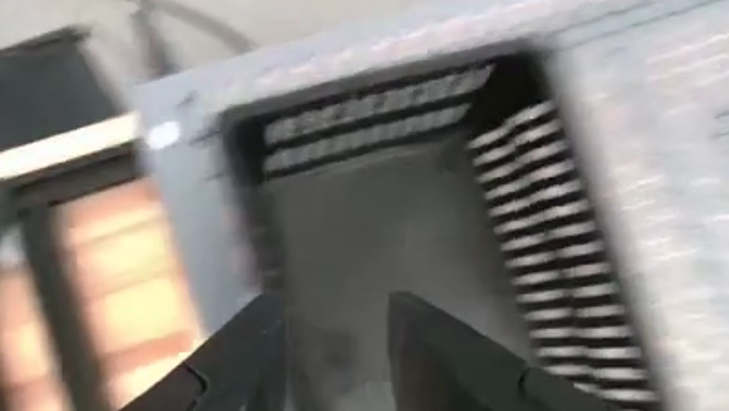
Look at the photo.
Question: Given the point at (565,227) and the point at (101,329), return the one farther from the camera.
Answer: The farther one is the point at (101,329).

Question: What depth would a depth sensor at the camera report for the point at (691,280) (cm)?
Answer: That's 25.5cm.

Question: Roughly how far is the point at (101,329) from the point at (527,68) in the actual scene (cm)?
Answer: That's roughly 26.4cm.

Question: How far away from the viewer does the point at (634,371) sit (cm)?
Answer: Depth: 24.7cm.

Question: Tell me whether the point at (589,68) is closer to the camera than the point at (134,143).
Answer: yes

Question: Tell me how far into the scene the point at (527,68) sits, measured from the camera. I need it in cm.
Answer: Its depth is about 25.7cm.

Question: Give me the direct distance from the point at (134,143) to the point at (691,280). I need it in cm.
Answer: Around 28.8cm, point to point.

